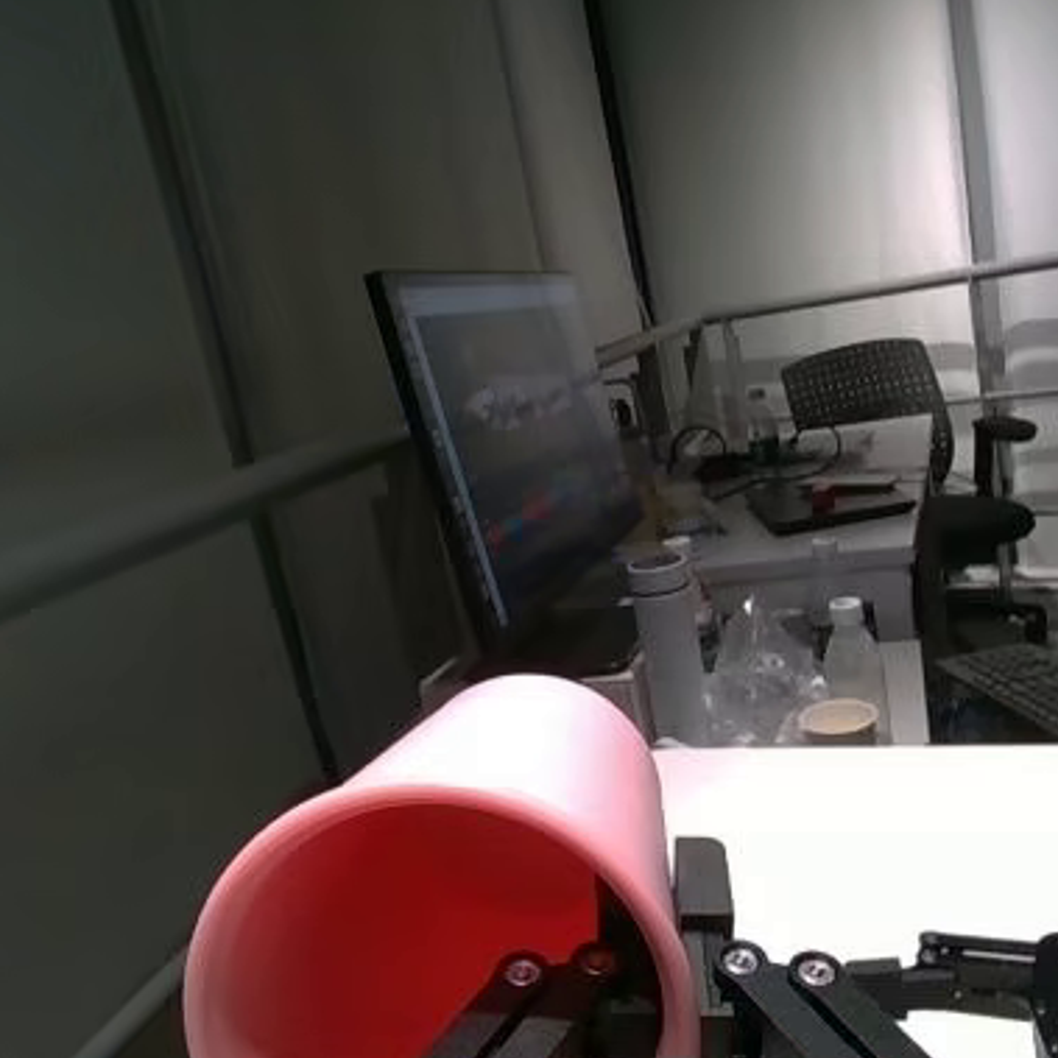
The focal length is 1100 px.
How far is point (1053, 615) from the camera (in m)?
2.97
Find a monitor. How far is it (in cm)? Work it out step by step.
Pixel: (489, 353)
Endpoints: (466, 274), (566, 591)
Apparent span = sqrt((566 - 466)**2 + (591 - 274)**2) = 332 px
True span ~ 35.8 cm
Distance = focal length * true span / apparent span = 1100 * 35.8 / 332 = 118.6 cm
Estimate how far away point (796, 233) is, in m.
2.94
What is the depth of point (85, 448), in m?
1.09
